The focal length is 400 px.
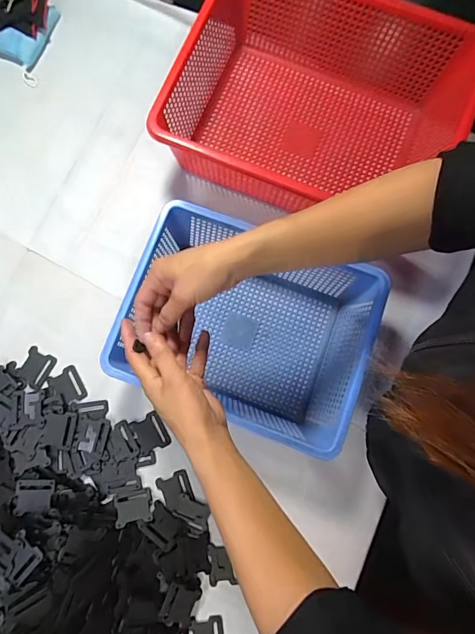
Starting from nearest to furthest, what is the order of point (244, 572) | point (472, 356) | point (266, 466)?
1. point (472, 356)
2. point (244, 572)
3. point (266, 466)

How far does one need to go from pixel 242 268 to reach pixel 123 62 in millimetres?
520

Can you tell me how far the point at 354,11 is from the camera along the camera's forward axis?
589mm

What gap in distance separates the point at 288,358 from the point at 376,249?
0.250 meters

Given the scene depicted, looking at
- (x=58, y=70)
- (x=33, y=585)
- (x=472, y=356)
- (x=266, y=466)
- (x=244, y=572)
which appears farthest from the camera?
(x=58, y=70)

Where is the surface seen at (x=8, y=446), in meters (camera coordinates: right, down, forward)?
(-0.311, 0.174, 0.512)

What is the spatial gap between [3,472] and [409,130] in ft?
2.637

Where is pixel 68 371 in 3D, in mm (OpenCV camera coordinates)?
(-248, 79, 557)

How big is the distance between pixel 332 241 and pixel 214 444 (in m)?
0.208

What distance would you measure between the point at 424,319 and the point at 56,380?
1.798 feet

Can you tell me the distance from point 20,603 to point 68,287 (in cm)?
40.2

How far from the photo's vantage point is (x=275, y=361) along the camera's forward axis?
1.944ft

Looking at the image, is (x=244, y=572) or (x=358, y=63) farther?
(x=358, y=63)

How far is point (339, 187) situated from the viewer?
66.2cm

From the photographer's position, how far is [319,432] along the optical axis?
1.708 feet

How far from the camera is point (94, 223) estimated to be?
600 mm

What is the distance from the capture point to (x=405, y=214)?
0.369m

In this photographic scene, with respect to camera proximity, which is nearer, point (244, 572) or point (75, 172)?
point (244, 572)

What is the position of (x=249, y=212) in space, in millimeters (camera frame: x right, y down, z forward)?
(17, -167, 635)

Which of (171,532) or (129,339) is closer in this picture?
(129,339)

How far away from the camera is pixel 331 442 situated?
48.3 centimetres

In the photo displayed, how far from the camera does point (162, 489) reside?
547 millimetres

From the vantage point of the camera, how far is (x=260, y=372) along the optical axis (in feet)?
1.925
